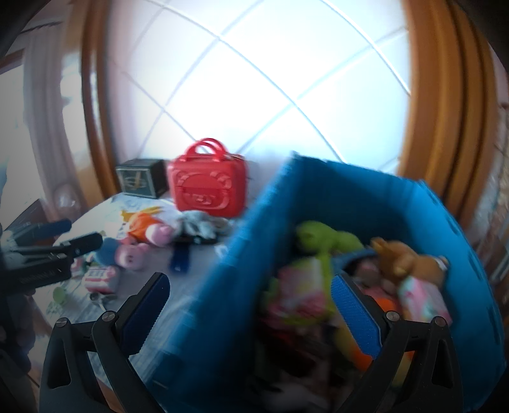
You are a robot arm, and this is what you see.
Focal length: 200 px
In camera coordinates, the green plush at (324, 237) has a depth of 0.491 meters.
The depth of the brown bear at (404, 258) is 0.266 meters.
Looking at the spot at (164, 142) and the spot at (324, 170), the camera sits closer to the spot at (324, 170).
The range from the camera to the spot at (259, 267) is 0.271 meters.
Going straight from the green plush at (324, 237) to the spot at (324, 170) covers 0.183 meters.
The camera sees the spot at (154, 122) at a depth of 0.819 meters.
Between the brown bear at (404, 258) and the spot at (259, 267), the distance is 0.263 meters.
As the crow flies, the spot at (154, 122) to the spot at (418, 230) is 1.136 meters.
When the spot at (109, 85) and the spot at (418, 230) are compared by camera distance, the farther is the spot at (109, 85).
